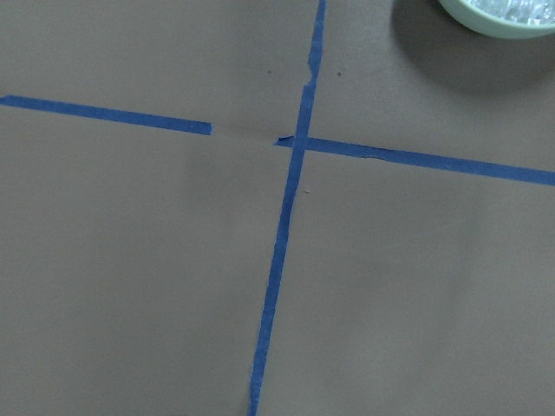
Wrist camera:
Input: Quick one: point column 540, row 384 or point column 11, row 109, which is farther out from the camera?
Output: point column 11, row 109
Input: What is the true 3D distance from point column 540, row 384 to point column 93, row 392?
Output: 34.4 cm
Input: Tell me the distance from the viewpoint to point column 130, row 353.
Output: 32.4 cm
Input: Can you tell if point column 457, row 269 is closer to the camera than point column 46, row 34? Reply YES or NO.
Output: YES
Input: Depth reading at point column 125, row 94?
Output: 33.3 cm
